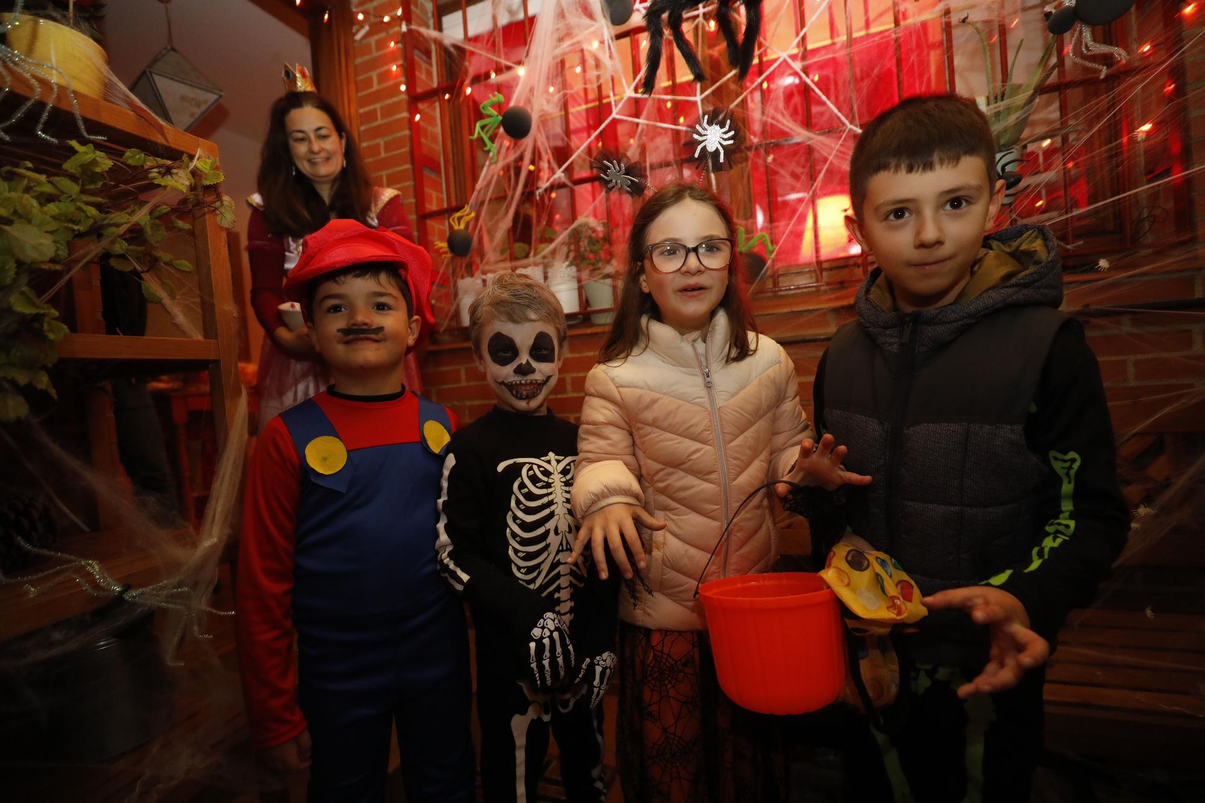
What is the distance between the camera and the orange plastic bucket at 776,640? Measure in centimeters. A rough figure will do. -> 87 centimeters
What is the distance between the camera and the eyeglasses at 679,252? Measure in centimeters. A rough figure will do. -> 112 centimeters
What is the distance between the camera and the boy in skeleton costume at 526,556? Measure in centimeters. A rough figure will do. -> 112 centimeters
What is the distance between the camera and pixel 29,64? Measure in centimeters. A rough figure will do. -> 108 centimeters
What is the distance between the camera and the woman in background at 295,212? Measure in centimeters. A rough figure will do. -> 148 centimeters
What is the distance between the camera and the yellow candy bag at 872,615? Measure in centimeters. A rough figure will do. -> 84 centimeters
